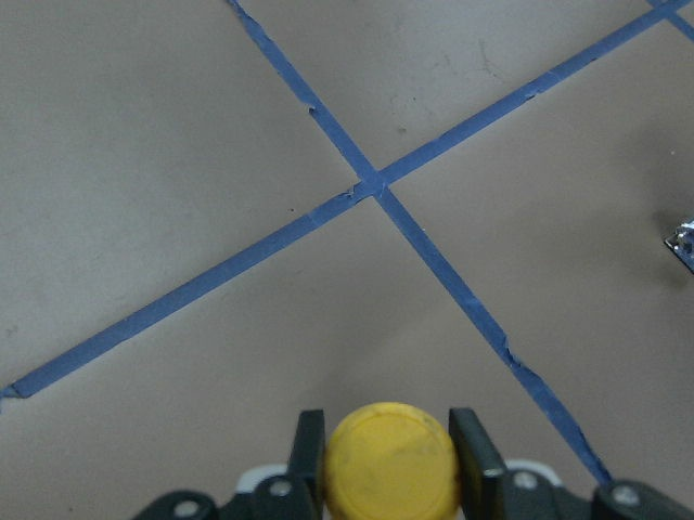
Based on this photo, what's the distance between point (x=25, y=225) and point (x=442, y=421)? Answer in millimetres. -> 227
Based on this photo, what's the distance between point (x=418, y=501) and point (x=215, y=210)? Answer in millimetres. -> 181
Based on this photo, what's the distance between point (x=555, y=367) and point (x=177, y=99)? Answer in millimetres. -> 247
